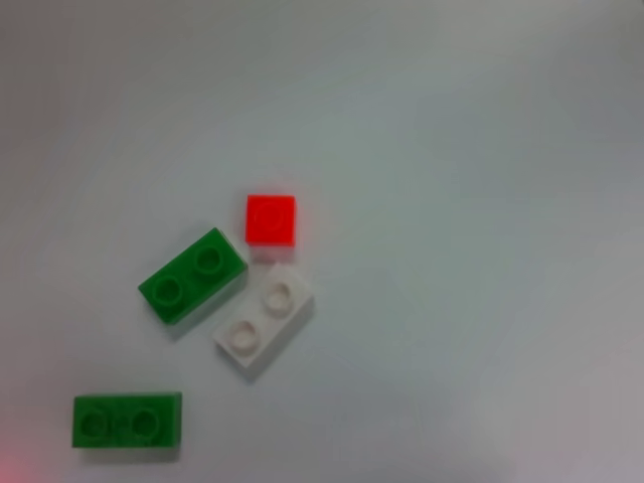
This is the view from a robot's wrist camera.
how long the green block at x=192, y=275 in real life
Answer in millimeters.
Approx. 31 mm
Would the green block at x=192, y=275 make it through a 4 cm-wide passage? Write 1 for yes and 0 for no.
1
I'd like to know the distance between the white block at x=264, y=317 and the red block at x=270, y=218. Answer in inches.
Approx. 1.2 in
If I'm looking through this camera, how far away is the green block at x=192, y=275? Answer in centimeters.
Approx. 19.3 cm
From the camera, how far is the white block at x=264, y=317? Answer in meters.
Approx. 0.190 m
